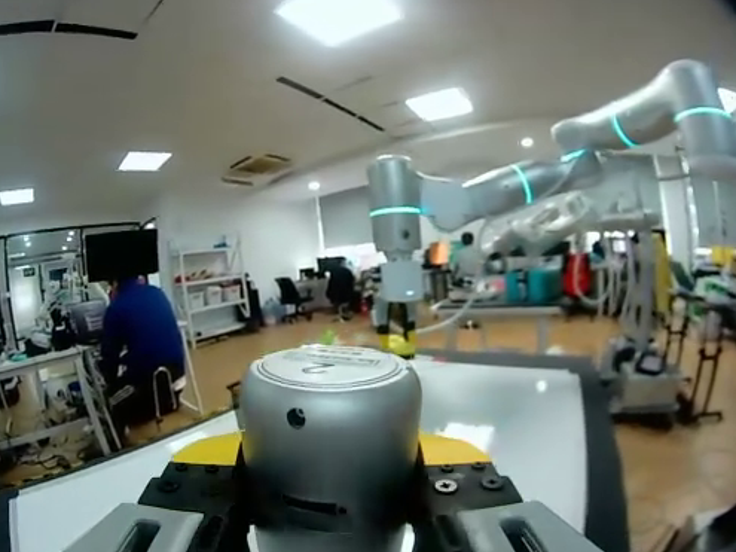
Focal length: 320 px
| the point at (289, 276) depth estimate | 5.96 meters |
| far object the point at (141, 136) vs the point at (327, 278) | the point at (327, 278) |
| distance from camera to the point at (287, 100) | 2.61 meters |
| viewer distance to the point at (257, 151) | 3.74 meters |
